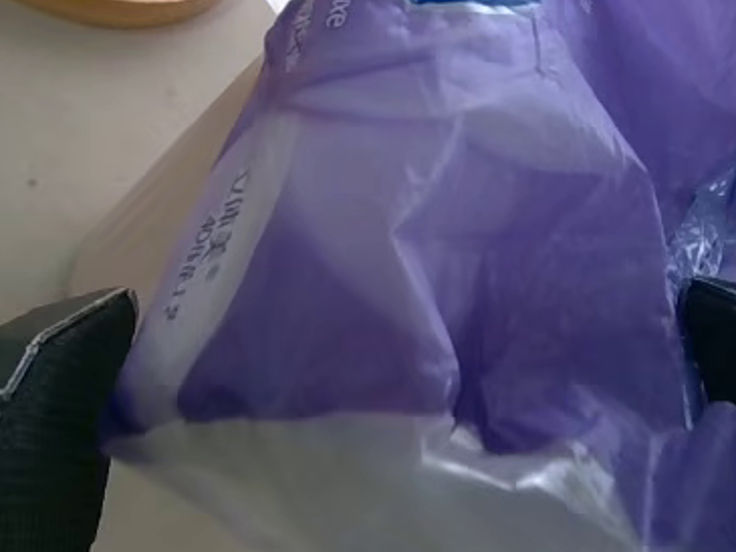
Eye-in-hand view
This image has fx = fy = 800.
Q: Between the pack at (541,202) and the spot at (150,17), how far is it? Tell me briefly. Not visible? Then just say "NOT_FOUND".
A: Roughly 165 mm in a straight line.
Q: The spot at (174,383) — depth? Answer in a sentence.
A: It's 79 mm away.
